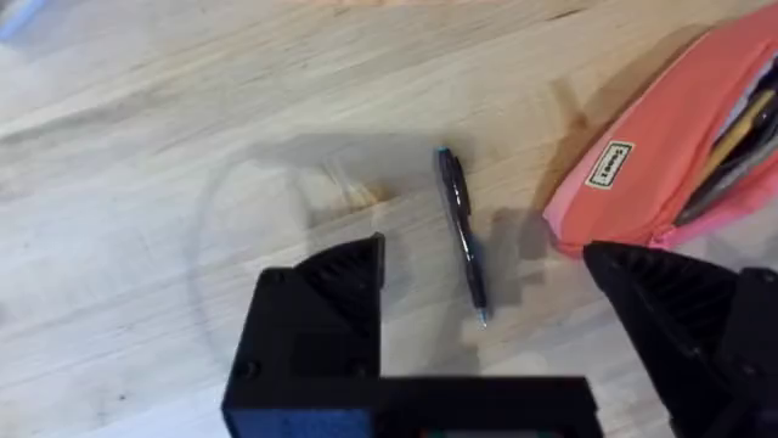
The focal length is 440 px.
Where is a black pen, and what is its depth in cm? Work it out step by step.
Position in the image: (450, 166)
Edge pixels: (444, 148), (487, 321)
Size in the image = sqrt((487 - 444)**2 + (321 - 148)**2) = 178 px
Actual size ~ 14.3 cm
Distance from the camera = focal length * actual size / size in the image = 440 * 14.3 / 178 = 35.3 cm
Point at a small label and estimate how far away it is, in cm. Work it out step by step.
Position in the image: (612, 159)
Edge pixels: (597, 187), (622, 142)
Size in the image = sqrt((622 - 597)**2 + (187 - 142)**2) = 51 px
Actual size ~ 4.0 cm
Distance from the camera = focal length * actual size / size in the image = 440 * 4.0 / 51 = 34.5 cm
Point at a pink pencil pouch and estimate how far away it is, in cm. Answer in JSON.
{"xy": [623, 195], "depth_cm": 30.6}
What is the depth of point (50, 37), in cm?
32.9
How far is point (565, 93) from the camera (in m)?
0.356
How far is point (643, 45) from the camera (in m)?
0.360
